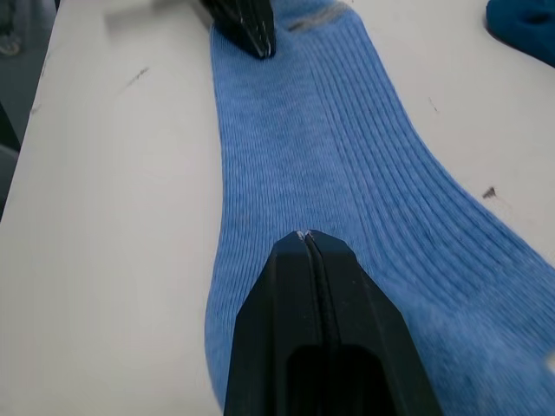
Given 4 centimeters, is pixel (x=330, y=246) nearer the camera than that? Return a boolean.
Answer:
False
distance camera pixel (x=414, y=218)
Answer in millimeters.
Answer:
Approximately 104 millimeters.
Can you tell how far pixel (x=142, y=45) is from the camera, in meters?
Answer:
Approximately 0.165 meters.
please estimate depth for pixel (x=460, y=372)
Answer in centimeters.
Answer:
Approximately 7.3 centimeters.
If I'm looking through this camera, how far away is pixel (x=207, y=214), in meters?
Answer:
Approximately 0.109 meters.
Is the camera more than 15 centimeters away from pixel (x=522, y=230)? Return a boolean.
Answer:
False
